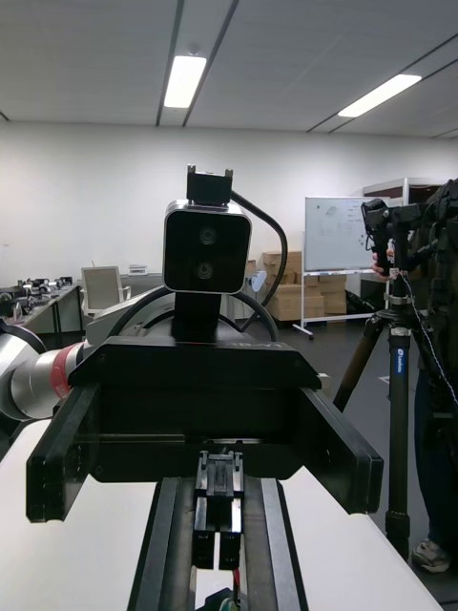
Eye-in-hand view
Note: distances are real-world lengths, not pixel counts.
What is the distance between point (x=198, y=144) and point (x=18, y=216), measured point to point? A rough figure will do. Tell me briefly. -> Going straight from point (x=198, y=144) to point (x=18, y=216) covers 101 inches.
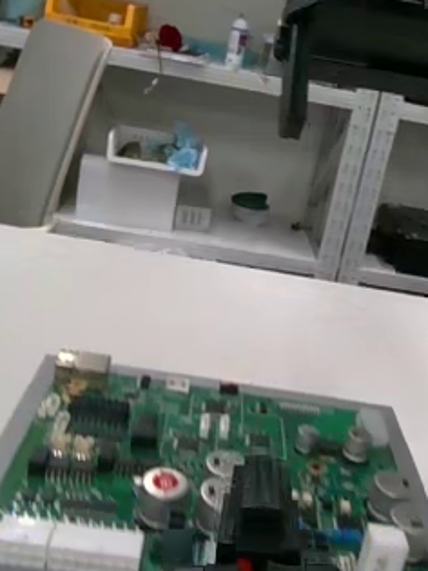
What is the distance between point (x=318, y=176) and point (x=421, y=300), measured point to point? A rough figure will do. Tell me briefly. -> Going straight from point (x=318, y=176) to point (x=421, y=300) covers 76 inches.
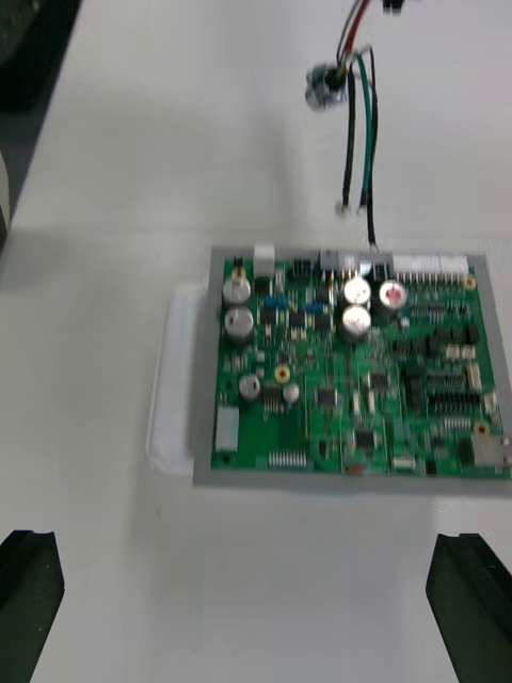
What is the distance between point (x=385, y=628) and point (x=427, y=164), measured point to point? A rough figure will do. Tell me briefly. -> Going straight from point (x=385, y=628) to point (x=427, y=164) covers 20 inches.
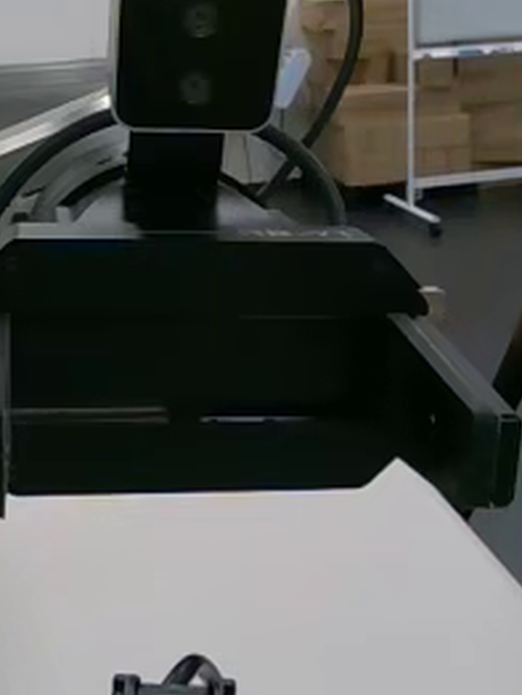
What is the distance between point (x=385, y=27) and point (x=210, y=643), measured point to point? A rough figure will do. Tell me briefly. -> Going straight from point (x=385, y=27) to point (x=210, y=643) covers 187 inches.
